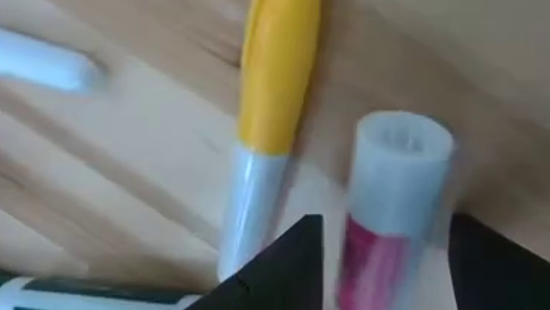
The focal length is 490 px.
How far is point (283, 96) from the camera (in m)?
0.096
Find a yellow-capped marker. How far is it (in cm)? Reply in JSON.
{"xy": [281, 39], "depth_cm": 8.8}
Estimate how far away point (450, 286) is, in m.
0.117
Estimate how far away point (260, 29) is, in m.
0.089
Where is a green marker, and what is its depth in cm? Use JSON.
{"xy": [65, 307], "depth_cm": 15.0}
